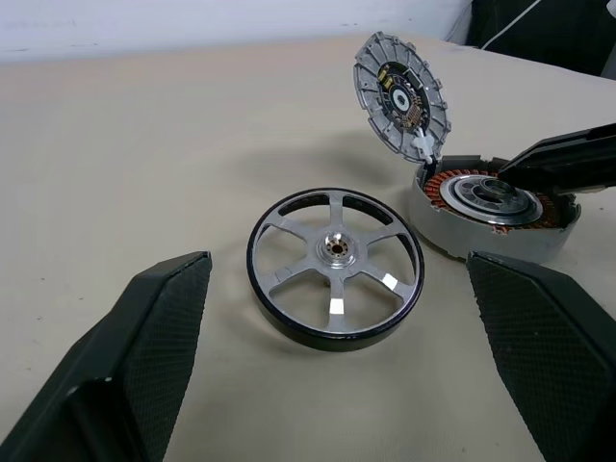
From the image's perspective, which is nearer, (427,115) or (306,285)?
(306,285)

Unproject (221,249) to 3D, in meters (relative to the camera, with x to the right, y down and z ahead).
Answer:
(-0.046, 0.008, 0.208)

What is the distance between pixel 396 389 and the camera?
146 mm

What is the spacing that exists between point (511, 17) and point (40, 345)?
3.586 feet

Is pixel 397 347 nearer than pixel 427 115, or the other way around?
pixel 397 347

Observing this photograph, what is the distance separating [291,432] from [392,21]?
35.89 inches

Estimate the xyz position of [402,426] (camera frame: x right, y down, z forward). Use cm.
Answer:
(3.4, 6.7, 13.2)

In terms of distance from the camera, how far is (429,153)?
0.246 m

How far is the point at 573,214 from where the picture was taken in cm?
20.5

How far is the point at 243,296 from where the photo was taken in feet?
0.601

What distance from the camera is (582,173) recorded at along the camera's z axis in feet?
0.633

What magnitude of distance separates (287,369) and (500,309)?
0.091 m

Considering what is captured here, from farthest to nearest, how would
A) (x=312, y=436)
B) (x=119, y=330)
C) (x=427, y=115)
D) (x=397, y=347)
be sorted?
(x=427, y=115) → (x=397, y=347) → (x=312, y=436) → (x=119, y=330)

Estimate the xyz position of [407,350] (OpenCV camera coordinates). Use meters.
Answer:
(0.043, 0.050, 0.161)

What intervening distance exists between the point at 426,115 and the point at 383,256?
0.363ft

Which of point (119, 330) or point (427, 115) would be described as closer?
point (119, 330)

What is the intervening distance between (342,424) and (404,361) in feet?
0.129

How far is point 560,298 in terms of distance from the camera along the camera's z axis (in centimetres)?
6.9

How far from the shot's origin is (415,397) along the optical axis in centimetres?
14.2

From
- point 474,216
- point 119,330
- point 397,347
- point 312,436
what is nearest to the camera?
point 119,330

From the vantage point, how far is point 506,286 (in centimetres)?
8.5

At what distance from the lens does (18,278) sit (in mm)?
182

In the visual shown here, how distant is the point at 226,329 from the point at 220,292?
0.078 feet
